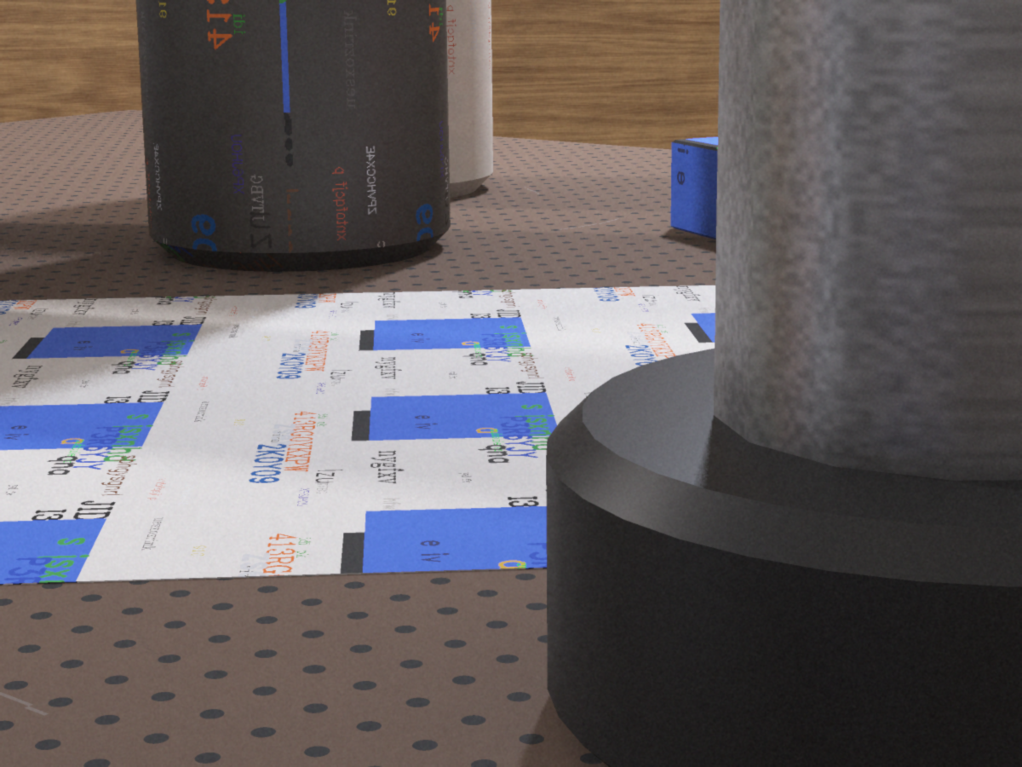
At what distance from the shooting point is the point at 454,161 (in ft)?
2.038

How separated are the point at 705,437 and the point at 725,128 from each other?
32 mm

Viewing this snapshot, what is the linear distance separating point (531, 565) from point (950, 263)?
102mm

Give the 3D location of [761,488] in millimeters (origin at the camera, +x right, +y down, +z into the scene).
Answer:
(24, 10, 177)

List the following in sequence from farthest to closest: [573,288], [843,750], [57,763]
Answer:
[573,288] → [57,763] → [843,750]

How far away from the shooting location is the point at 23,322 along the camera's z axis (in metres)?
0.432

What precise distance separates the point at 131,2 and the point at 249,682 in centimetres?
261.8

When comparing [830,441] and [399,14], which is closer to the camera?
[830,441]

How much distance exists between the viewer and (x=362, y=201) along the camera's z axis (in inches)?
19.30

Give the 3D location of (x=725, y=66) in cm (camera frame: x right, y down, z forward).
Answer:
(2.2, -3.3, 19.4)

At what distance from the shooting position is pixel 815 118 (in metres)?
0.179

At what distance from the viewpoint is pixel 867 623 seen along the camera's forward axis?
16.6 centimetres

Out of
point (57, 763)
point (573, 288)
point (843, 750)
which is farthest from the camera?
point (573, 288)

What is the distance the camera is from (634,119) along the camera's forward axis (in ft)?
9.382

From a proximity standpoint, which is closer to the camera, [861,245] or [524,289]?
[861,245]

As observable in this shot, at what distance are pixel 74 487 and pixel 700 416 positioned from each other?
5.30 inches

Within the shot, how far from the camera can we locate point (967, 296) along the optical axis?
0.575ft

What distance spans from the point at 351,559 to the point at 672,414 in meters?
0.076

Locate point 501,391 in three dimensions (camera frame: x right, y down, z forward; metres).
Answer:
(-0.002, 0.002, 0.362)

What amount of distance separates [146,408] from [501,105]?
2512 mm

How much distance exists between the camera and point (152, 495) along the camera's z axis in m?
0.297

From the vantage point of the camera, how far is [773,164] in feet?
0.606
